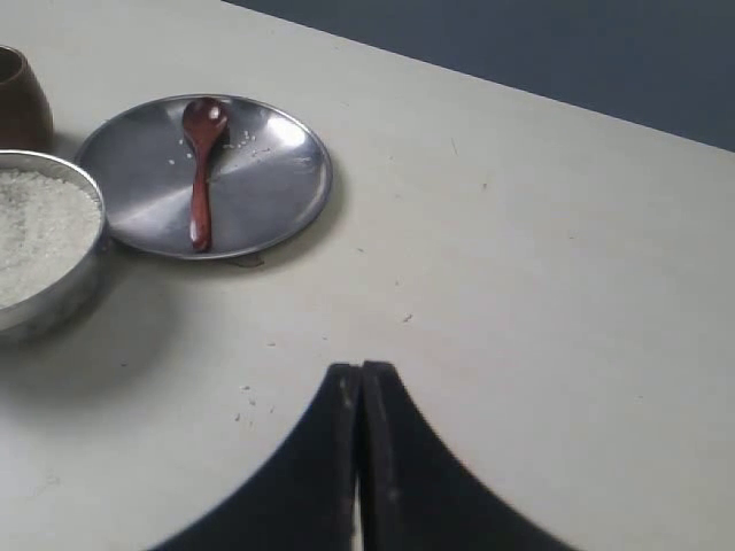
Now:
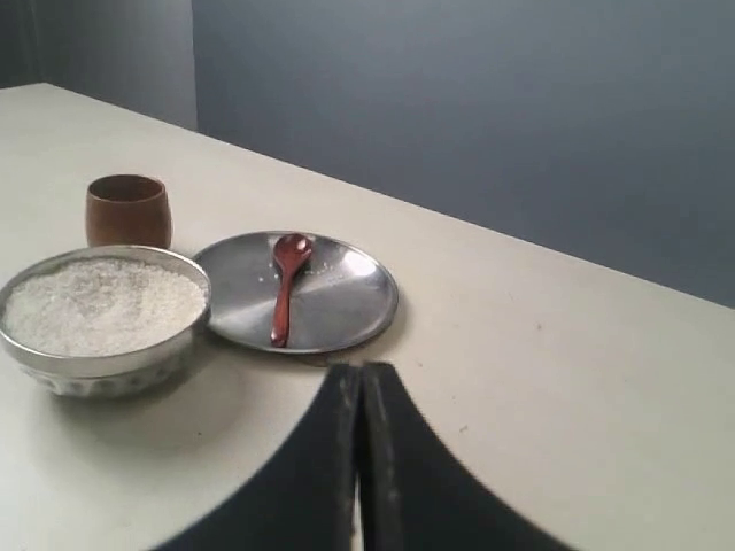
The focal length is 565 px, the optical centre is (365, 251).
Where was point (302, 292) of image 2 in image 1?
[222, 173]
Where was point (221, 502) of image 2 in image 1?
[158, 441]
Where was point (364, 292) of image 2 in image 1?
[294, 166]
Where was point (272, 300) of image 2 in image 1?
[188, 188]
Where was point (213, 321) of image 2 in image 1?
[120, 226]
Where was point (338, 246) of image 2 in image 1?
[258, 108]
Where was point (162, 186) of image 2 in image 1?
[22, 58]
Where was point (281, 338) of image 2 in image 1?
[203, 239]
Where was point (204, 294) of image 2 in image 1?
[98, 206]
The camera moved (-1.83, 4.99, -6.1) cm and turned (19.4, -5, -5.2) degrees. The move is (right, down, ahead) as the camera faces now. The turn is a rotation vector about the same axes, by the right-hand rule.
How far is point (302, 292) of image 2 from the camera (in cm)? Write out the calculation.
Same point in image 1: (222, 173)
Lens distortion: small
With the camera's turn undone = (222, 173) rotated by (-19.4, 5, 5.2) degrees = (272, 355)
Parallax in y = 355 − 292 = 63 px
Pixels from centre = 355 − 251 = 104 px
Depth = (focal length × move down − pixels from centre × move ahead) ÷ parallax = (565 × 4.99 − 104 × (-6.1)) ÷ 63 = (2819.35 − (-634.4)) ÷ 63 = 3453.75 ÷ 63 = 54.8 cm
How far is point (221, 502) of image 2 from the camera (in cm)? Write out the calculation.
Same point in image 1: (158, 441)
Lens distortion: small
With the camera's turn undone = (158, 441) rotated by (-19.4, 5, 5.2) degrees = (151, 658)
Parallax in y = 658 − 502 = 156 px
Pixels from centre = 658 − 251 = 407 px
Depth = (focal length × move down − pixels from centre × move ahead) ÷ parallax = (565 × 4.99 − 407 × (-6.1)) ÷ 156 = (2819.35 − (-2482.7)) ÷ 156 = 5302.05 ÷ 156 = 34.0 cm
